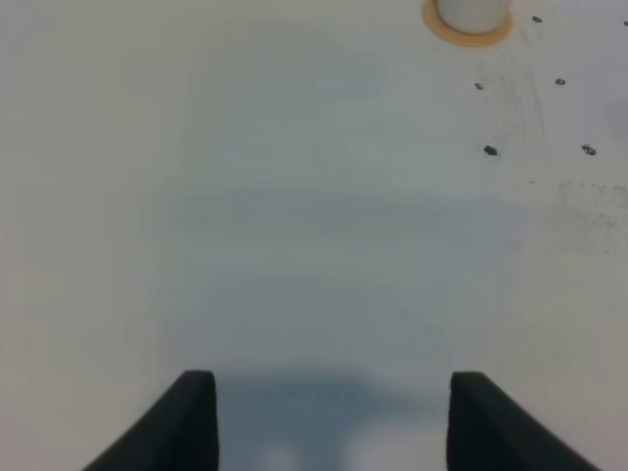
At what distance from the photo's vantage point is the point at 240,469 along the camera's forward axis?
291 millimetres

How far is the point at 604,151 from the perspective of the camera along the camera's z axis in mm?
418

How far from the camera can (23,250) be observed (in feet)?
1.149

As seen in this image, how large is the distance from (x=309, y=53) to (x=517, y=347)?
0.255 metres

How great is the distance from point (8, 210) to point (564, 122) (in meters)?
0.362

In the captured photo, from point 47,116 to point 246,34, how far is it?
0.152 m

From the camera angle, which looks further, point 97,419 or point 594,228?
point 594,228

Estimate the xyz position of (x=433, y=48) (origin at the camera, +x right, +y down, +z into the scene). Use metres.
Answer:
(0.090, -0.140, 0.467)

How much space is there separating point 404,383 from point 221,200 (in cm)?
15.3

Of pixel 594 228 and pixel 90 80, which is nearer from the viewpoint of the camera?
pixel 594 228

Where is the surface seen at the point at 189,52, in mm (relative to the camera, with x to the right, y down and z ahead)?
(-89, -131, 450)

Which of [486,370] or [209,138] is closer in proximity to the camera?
[486,370]

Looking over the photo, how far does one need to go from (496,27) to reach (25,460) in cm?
42.1

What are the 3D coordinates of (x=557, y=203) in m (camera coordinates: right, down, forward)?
(0.153, -0.020, 0.391)

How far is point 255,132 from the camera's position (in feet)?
1.345

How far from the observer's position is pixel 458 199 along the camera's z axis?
38.8 cm

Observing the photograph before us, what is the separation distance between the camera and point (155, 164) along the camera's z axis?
0.390 meters

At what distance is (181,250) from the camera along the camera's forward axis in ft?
1.168

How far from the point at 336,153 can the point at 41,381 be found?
21.6 centimetres

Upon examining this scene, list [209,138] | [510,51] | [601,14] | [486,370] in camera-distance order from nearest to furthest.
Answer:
[486,370] → [209,138] → [510,51] → [601,14]

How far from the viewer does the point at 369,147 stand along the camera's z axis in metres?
0.408

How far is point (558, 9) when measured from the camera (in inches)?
19.76

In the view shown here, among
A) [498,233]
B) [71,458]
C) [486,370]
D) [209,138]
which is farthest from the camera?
[209,138]
